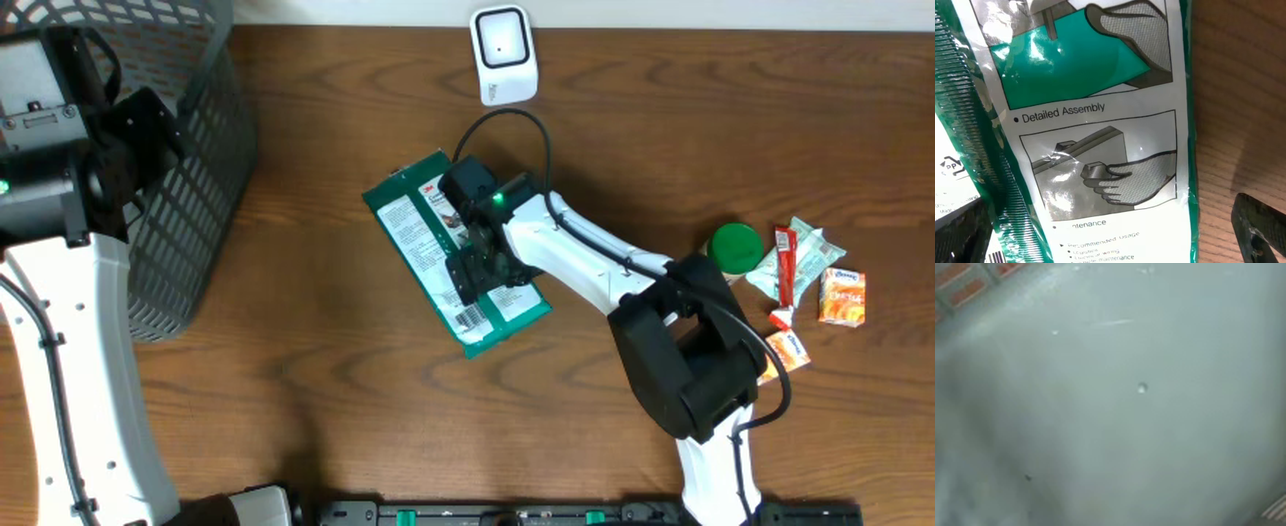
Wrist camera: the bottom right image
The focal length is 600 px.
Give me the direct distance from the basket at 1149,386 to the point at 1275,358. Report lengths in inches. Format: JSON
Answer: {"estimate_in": 3.5}
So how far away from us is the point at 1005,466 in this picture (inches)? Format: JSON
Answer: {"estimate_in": 16.1}
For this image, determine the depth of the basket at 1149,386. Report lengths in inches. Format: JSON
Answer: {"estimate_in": 16.0}
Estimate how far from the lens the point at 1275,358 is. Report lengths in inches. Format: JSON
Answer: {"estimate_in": 15.7}
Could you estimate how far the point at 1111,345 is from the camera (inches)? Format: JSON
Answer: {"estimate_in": 16.4}
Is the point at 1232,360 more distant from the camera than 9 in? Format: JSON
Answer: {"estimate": true}
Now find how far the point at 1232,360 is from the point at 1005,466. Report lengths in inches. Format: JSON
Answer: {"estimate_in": 6.6}
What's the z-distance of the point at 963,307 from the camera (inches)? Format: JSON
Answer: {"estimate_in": 16.7}
